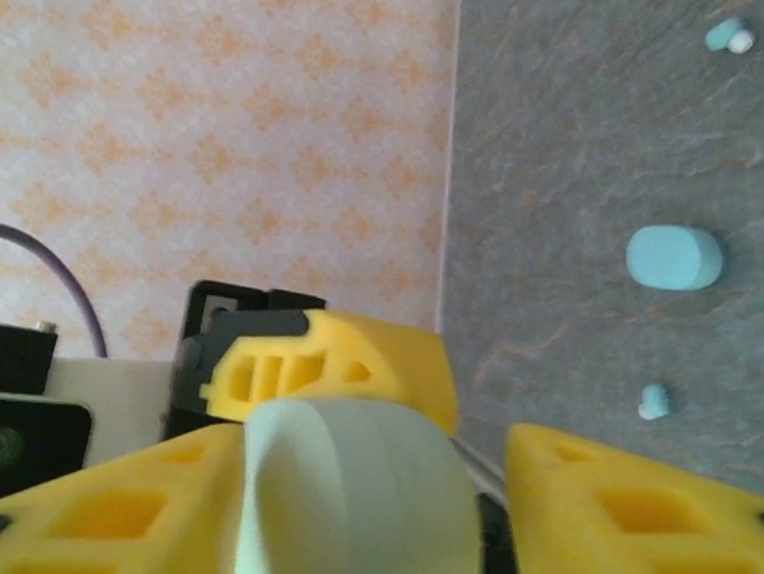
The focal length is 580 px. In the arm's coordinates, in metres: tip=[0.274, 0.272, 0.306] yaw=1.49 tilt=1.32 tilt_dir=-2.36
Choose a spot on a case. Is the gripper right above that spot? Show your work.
Case: at (357, 496)
Going straight down, the gripper lands at: (379, 451)
Error right in the image ≈ 0.015 m, ignoring height (the point only appears left of the landing spot because of the viewpoint)
Error up in the image ≈ -0.004 m
Image right, in the arm's axes = (cos(yaw), sin(yaw)) = (cos(1.49), sin(1.49)) = (0.081, 0.997)
Image up, in the arm's axes = (-sin(yaw), cos(yaw)) = (-0.997, 0.081)
Move = error right · image right + error up · image up = 0.015 · (0.081, 0.997) + (-0.004) · (-0.997, 0.081) = (0.005, 0.015) m
Target = tip + move = (0.274, 0.272) + (0.005, 0.015) = (0.279, 0.287) m
Length of the move = √(0.005² + 0.015²) = 0.016 m
Lined up (within 0.02 m)? 0.016 < 0.02, so yes
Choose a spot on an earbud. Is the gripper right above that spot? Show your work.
Earbud: at (654, 400)
Going straight down, the gripper lands at: (379, 451)
Error right in the image ≈ -0.225 m, ignoring height (the point only appears right of the landing spot because of the viewpoint)
Error up in the image ≈ -0.007 m, ignoring height (the point only appears above the landing spot because of the viewpoint)
Image right, in the arm's axes = (cos(yaw), sin(yaw)) = (cos(1.49), sin(1.49)) = (0.081, 0.997)
Image up, in the arm's axes = (-sin(yaw), cos(yaw)) = (-0.997, 0.081)
Move = error right · image right + error up · image up = -0.225 · (0.081, 0.997) + (-0.007) · (-0.997, 0.081) = (-0.011, -0.225) m
Target = tip + move = (0.274, 0.272) + (-0.011, -0.225) = (0.263, 0.047) m
Length of the move = √((-0.011)² + (-0.225)²) = 0.225 m
Lined up (within 0.02 m)? 0.225 ≥ 0.02, so no
